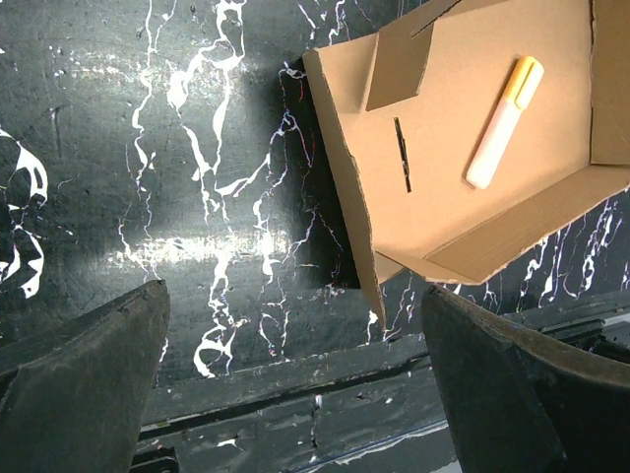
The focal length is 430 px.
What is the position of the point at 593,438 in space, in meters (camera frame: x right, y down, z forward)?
(0.041, 0.030, 0.064)

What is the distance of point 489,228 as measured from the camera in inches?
15.07

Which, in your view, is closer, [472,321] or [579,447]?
[579,447]

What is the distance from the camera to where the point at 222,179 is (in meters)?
0.264

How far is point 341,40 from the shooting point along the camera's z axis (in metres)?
0.287

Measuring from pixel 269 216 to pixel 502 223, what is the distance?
0.222 meters

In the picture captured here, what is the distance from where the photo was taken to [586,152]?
0.455 meters

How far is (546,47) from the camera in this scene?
0.392m

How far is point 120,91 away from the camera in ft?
0.740

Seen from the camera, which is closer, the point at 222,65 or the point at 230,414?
the point at 222,65

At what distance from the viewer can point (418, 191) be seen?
0.346m

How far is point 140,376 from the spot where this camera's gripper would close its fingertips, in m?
0.056

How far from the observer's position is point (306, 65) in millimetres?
264

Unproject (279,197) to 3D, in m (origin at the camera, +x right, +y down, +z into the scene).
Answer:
(-0.024, -0.026, 0.286)

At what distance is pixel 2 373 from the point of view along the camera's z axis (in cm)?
6.8

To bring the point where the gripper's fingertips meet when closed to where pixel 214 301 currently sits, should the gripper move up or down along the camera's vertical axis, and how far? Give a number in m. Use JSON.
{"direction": "down", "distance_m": 0.023}

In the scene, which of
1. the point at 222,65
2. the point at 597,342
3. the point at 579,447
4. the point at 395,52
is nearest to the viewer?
the point at 579,447

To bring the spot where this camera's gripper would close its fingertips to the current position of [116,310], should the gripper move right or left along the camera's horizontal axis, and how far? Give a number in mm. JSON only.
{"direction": "left", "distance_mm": 45}

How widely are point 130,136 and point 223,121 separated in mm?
55

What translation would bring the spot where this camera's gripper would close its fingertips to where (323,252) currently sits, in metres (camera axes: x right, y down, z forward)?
(0.013, -0.007, 0.163)

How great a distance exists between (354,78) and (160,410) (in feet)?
0.850

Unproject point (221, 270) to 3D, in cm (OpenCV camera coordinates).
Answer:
(-6.1, 2.2, 27.5)

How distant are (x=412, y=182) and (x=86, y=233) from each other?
235mm

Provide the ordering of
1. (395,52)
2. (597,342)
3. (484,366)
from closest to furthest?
(484,366)
(395,52)
(597,342)

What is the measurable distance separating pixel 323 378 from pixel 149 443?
136mm

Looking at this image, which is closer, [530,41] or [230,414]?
[230,414]

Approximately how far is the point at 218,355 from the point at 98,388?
0.195 meters
